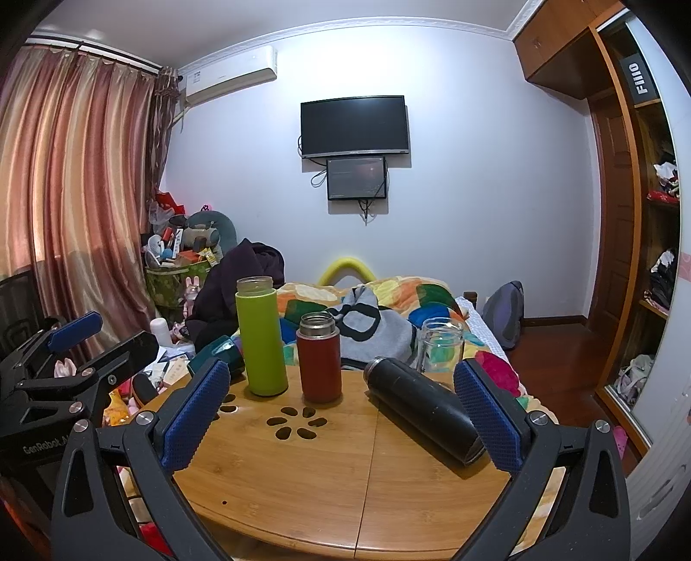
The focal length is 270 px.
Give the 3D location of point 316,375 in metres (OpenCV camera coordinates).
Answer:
(-0.031, 0.124, 0.358)

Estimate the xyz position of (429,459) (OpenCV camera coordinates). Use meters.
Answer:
(0.102, 0.196, 0.244)

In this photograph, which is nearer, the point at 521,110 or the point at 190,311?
the point at 190,311

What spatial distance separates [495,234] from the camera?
1674 millimetres

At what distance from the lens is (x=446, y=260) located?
179.2 cm

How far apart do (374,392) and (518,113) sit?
2.221m

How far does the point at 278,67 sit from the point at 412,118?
45.49 inches

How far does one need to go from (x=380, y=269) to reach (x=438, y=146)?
99.1 centimetres

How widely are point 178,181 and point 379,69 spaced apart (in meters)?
1.918

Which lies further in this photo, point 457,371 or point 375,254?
point 375,254

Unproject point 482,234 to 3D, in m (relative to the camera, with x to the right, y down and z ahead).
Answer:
(1.026, -0.372, 1.693)

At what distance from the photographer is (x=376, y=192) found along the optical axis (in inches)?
66.44

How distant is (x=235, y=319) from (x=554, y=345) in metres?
2.155

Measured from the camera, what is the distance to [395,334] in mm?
640

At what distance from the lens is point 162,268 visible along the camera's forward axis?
165.8 centimetres

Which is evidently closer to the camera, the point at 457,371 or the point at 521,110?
the point at 457,371

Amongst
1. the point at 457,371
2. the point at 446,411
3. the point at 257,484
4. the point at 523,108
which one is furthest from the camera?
the point at 523,108

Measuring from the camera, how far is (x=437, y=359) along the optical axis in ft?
1.117

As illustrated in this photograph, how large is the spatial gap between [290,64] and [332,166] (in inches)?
39.91

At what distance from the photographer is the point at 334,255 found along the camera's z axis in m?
1.926

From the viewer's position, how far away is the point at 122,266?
1.452 meters

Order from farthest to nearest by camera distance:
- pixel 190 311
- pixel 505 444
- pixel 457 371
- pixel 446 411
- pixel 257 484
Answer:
pixel 190 311 → pixel 446 411 → pixel 257 484 → pixel 457 371 → pixel 505 444

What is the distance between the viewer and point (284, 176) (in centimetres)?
181.5
